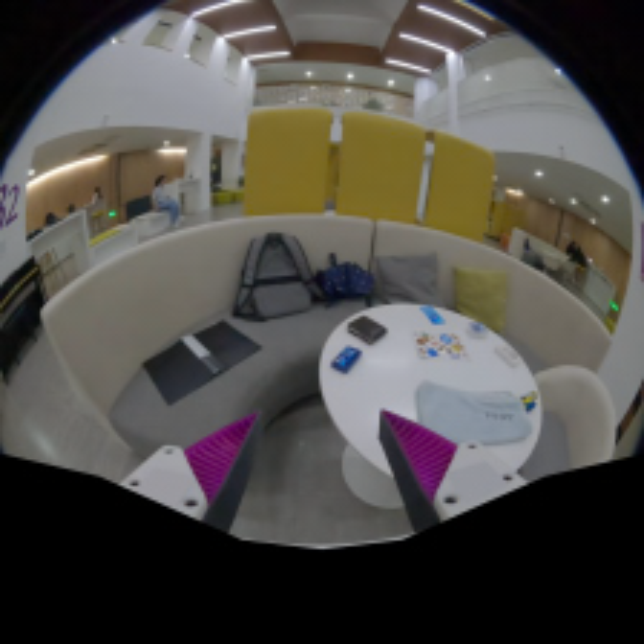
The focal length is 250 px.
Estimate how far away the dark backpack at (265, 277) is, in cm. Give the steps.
Real size ≈ 42.4 cm
Edges: (251, 244), (282, 315)
Size in pixels = sqrt((282 - 251)^2 + (315 - 244)^2) = 77 px
Depth = focal length * real size / size in pixels = 250 * 42.4 / 77 = 137.7 cm
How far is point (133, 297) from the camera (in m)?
0.829
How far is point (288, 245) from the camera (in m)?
1.344
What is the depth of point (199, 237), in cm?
107.1
